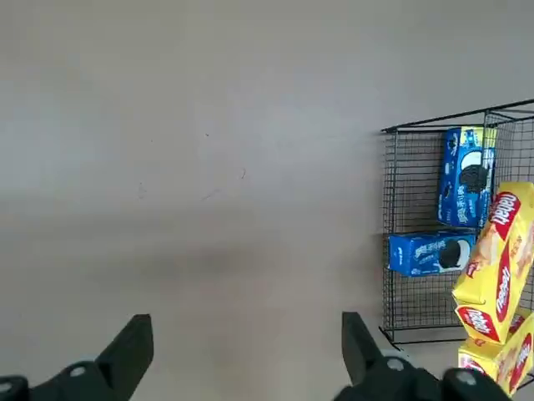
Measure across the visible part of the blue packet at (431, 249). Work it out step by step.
True size ≈ 6.9 cm
Opposite edges: (430, 232), (433, 273)
Size in pixels = sqrt((433 - 430)^2 + (273 - 232)^2) = 41 px
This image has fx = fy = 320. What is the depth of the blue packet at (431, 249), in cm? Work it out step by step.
Distance = focal length * true size / size in pixels = 320 * 6.9 / 41 = 53.9 cm
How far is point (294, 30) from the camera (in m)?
0.58
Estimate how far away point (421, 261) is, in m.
0.52
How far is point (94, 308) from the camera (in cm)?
63.3
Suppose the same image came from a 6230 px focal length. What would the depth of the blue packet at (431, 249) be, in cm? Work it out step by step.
Distance = focal length * true size / size in pixels = 6230 * 6.9 / 41 = 1048.5 cm
